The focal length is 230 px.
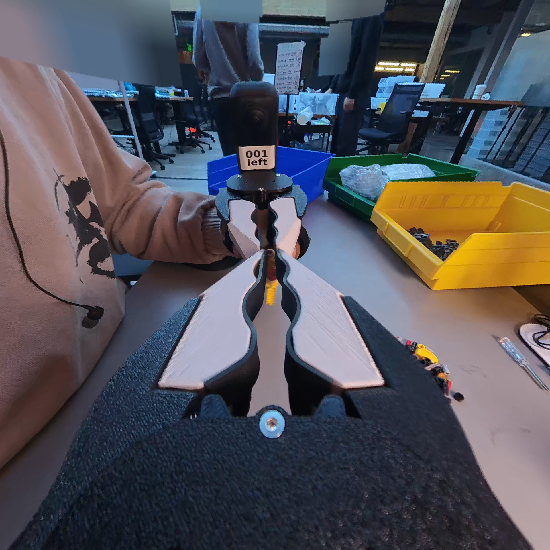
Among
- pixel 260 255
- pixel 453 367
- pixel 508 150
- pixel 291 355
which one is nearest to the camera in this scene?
pixel 291 355

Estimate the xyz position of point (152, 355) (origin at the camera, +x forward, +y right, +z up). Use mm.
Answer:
(71, -38, -25)

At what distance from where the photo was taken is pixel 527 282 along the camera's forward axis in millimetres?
357

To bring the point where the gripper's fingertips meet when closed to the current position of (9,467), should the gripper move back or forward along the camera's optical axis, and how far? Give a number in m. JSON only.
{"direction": "forward", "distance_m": 0.018}

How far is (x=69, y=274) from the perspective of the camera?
21.8cm

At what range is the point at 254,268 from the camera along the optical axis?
11.4 cm

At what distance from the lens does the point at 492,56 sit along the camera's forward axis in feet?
14.717

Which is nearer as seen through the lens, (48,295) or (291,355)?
(291,355)

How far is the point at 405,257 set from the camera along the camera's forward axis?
1.312ft

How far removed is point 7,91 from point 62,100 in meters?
0.061

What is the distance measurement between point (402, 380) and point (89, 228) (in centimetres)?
32.9

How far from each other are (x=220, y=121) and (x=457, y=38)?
665.5 centimetres

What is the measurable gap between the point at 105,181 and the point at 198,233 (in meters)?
0.136

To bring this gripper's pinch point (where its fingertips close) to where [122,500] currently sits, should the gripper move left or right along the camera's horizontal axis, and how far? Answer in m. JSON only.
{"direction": "left", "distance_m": 0.027}

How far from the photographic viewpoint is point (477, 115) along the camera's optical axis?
252.6 centimetres

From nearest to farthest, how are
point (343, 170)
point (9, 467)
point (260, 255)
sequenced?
1. point (260, 255)
2. point (9, 467)
3. point (343, 170)

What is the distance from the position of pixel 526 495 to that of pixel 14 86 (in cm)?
52.8

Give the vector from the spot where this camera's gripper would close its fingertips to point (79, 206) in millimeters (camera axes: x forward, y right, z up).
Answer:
(103, -217, 61)

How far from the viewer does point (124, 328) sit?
27.5cm

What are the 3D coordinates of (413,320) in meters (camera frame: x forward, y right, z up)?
(0.303, 0.182, -0.059)

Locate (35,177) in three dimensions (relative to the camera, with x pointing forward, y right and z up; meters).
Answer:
(0.197, -0.205, 0.083)

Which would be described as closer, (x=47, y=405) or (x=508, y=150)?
(x=47, y=405)

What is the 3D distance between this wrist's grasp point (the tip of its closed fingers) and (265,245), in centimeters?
11.4

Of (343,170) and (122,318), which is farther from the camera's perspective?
(343,170)

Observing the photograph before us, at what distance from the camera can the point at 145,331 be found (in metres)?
0.273

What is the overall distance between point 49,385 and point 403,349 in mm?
264

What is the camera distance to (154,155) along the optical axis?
3408mm
